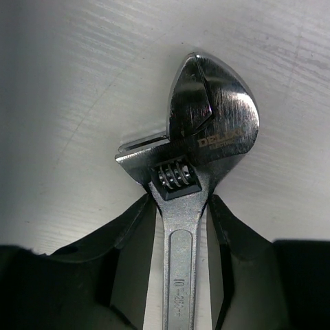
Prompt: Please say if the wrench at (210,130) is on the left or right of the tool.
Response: Right.

